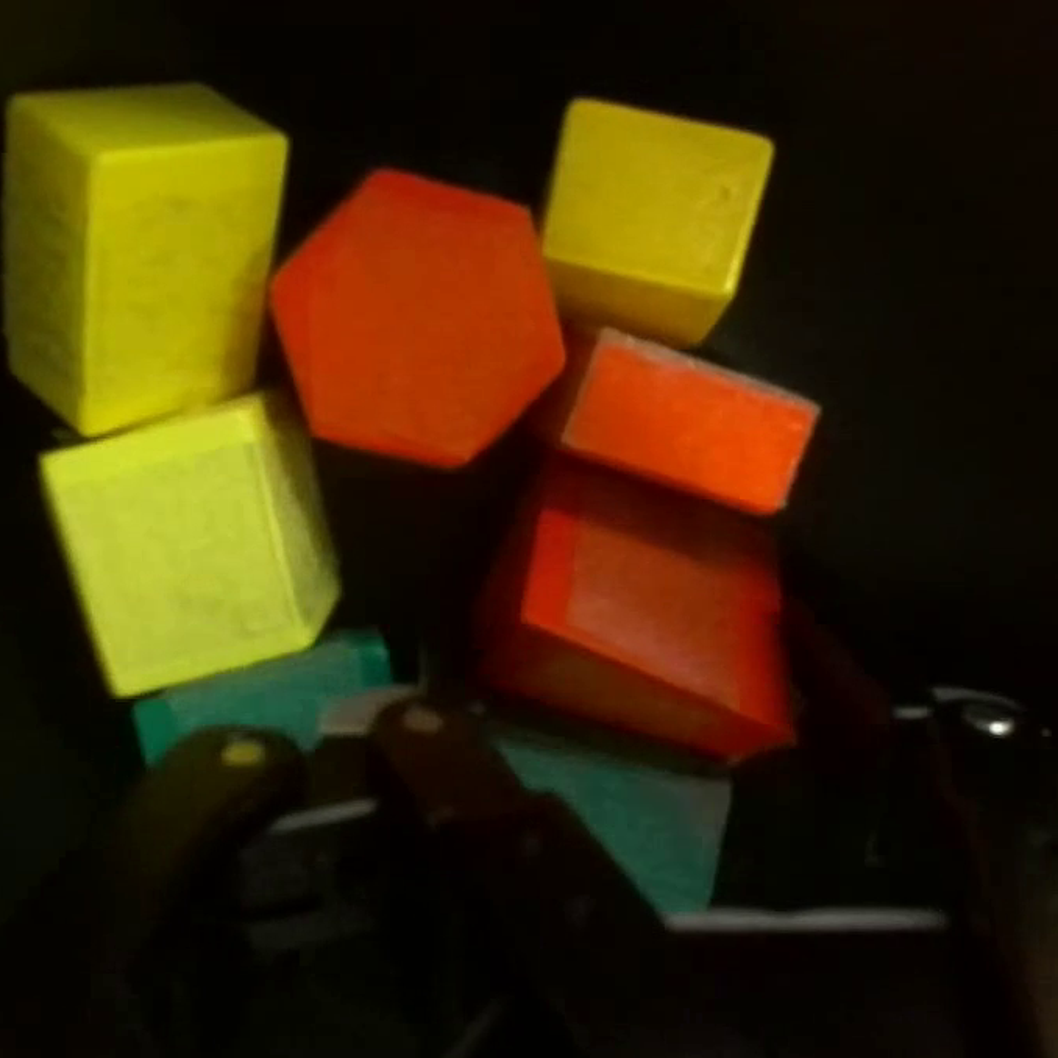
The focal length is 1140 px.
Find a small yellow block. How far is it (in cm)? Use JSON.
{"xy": [659, 177], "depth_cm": 14.3}
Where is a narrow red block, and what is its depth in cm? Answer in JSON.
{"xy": [671, 418], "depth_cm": 15.2}
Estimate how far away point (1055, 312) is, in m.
0.137
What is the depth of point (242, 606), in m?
0.151
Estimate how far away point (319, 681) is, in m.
0.155
